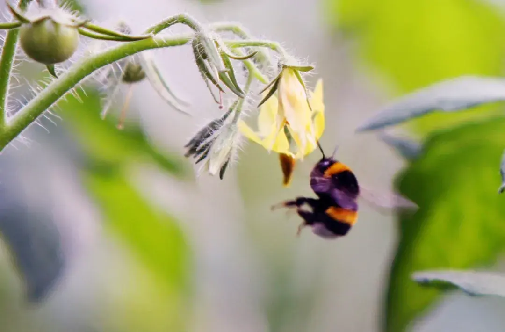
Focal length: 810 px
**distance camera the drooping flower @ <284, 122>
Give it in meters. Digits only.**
0.151

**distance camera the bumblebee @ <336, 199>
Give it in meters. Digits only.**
0.176

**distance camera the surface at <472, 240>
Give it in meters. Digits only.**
0.191

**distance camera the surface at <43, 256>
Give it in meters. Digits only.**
0.188

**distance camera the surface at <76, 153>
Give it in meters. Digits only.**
0.215

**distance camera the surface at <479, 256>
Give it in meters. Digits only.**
0.193

